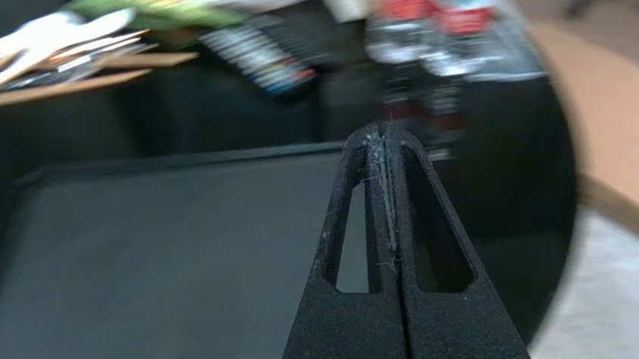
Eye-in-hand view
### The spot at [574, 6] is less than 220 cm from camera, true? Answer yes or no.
Yes.

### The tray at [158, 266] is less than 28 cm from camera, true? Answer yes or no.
No.

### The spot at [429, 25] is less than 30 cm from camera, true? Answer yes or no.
No.

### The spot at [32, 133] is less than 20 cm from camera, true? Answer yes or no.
No.

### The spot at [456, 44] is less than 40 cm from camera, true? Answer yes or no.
No.

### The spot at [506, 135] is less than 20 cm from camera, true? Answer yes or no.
No.

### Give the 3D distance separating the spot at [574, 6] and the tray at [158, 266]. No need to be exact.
171 cm.

